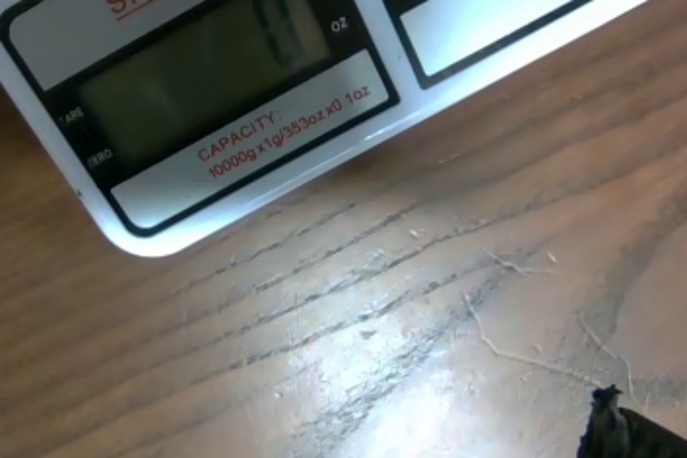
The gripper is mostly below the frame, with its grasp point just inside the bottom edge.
Query: Are my fingertips within 6.6 inches of the display at pixel column 173, row 92? Yes or no?
Result: yes
Query: In the tool frame, what's the up-or-down component of the offset to the scale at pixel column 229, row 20 from the tool axis? Reply in plain English.
Result: According to the wrist camera, the scale sits relative to the claw's center line at 2.0 inches up.
Query: sideways move needed to align with the scale? Reply in plain English.
Result: The left-right offset of the scale with respect to the end effector is 0.4 inches to the left.
Query: The scale is how far from the camera? Reply in plain English.
Result: The scale appears at a camera distance of 5.2 inches.
